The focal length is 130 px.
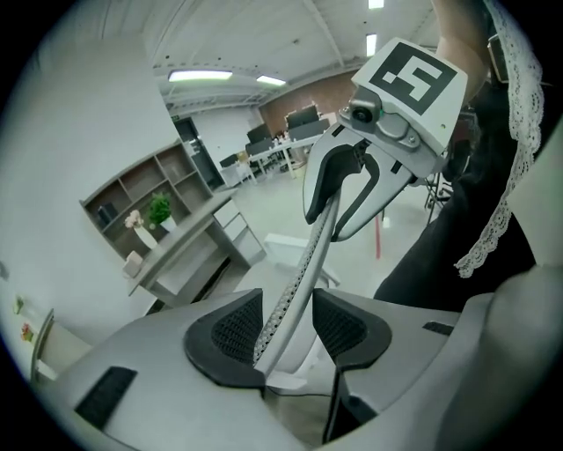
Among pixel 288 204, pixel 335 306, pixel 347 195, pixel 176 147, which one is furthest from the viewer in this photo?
pixel 288 204

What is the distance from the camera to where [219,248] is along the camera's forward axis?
1.21m

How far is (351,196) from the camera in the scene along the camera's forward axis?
5.275ft

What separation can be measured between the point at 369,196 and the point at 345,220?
1.24 inches

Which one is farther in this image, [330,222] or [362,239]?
[362,239]

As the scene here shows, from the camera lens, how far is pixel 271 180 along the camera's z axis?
3431 millimetres

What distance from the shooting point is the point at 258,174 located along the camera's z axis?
432.2cm

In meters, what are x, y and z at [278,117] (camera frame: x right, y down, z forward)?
(-0.203, -4.293, 4.463)

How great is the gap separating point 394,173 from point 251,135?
344.1 cm

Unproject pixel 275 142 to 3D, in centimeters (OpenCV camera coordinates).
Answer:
(-16.8, -179.4, 261.0)

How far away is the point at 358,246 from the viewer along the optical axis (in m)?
1.03

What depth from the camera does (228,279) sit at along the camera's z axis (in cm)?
123.3

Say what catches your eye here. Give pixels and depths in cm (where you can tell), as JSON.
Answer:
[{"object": "plant", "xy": [159, 210]}, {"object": "backrest", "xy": [303, 273], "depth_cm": 9.6}]

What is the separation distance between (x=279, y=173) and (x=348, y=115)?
12.788ft

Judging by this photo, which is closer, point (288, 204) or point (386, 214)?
point (386, 214)

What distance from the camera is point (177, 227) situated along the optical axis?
0.85 meters

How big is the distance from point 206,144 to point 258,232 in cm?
363.4

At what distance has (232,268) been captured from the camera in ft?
4.35
